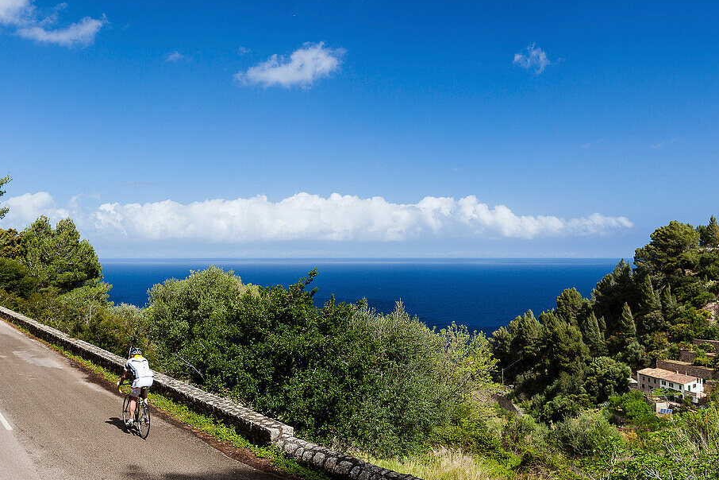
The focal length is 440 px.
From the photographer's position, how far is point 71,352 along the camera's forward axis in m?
18.5

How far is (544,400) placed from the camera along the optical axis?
75738mm

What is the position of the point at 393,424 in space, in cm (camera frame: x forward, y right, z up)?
(1814, 133, -754)

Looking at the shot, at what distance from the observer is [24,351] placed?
60.5 ft

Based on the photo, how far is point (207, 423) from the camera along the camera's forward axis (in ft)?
34.4

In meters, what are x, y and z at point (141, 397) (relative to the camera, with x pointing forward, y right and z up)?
(9.75, -4.97, -3.59)

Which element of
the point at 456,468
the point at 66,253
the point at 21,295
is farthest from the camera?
the point at 66,253

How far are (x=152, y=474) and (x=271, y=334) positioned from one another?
7.17 m

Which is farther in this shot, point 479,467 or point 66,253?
point 66,253

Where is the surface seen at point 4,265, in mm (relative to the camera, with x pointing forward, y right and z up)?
(38105, -32376, -2312)

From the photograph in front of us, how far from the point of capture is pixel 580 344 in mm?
81658

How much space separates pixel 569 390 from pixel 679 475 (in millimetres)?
71511

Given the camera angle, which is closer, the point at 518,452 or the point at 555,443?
the point at 518,452

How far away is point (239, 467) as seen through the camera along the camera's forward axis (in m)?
8.20

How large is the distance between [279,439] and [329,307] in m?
7.34

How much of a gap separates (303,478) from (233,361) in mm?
7095

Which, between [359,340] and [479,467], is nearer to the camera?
[479,467]

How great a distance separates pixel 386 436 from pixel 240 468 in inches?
334

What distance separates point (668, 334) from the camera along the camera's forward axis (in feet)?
268

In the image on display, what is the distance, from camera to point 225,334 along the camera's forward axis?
15.3 m

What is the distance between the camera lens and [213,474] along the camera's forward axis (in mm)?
7791

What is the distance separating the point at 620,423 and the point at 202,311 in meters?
57.5

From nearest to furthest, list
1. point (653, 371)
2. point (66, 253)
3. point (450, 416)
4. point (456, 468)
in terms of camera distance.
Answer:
1. point (456, 468)
2. point (450, 416)
3. point (66, 253)
4. point (653, 371)
